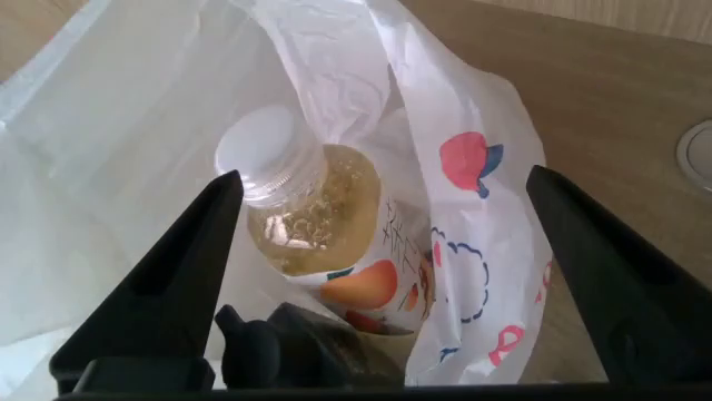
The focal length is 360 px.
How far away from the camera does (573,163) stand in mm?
270

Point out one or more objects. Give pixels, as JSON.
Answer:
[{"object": "dark bottle", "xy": [289, 345]}, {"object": "bag", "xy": [467, 166]}]

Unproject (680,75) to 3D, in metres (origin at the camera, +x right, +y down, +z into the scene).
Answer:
(0.242, -0.093, 0.269)

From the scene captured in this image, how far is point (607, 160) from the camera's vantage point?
0.854 feet

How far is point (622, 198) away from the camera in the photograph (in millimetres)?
243

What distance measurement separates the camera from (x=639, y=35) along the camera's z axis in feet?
0.911

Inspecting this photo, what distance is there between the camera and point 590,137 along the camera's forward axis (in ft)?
0.901

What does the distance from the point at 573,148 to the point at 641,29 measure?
103 millimetres

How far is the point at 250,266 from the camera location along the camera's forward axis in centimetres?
29.0

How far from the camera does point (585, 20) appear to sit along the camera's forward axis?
0.300m

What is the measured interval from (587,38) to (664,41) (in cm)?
5.5

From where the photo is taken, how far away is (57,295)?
21.3 cm

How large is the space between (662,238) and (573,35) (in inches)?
7.60

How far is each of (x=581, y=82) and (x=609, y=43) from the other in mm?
38

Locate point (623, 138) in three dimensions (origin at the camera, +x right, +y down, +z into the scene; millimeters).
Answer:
(196, -45, 264)
